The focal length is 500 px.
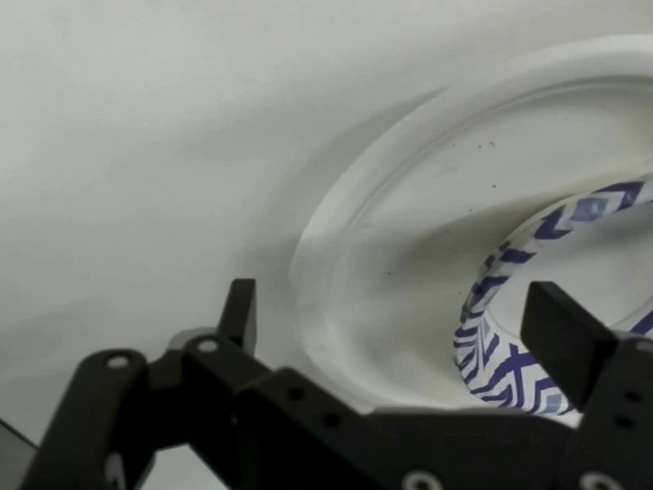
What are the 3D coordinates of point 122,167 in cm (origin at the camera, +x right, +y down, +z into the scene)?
(-8.2, -3.1, 19.5)

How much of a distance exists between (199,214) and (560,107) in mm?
155

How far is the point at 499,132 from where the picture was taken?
0.210 m

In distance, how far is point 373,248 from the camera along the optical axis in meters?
0.239

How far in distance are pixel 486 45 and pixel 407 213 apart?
0.075m

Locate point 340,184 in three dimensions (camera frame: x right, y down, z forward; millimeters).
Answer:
(6, -26, 215)

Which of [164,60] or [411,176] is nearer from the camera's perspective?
[164,60]

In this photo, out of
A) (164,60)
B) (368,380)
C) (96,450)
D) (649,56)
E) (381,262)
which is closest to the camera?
(96,450)

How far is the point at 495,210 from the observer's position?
9.24 inches

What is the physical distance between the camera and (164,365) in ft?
0.373

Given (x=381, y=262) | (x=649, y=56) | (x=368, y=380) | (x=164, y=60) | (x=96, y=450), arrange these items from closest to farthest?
(x=96, y=450), (x=164, y=60), (x=649, y=56), (x=381, y=262), (x=368, y=380)

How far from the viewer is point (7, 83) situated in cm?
16.9

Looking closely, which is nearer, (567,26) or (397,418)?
(397,418)

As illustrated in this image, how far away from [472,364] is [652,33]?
15.5 centimetres

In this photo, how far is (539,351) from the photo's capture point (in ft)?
0.508

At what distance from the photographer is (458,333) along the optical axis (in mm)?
225

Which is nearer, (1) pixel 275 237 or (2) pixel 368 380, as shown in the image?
(1) pixel 275 237

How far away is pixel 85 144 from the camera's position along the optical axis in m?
0.187

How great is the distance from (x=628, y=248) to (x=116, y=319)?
265mm

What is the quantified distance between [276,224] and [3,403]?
0.633 ft

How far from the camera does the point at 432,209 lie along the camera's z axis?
23.0cm

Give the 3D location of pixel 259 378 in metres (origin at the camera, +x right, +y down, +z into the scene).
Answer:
(-0.013, 0.026, 0.096)

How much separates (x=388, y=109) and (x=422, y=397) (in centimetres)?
17.4
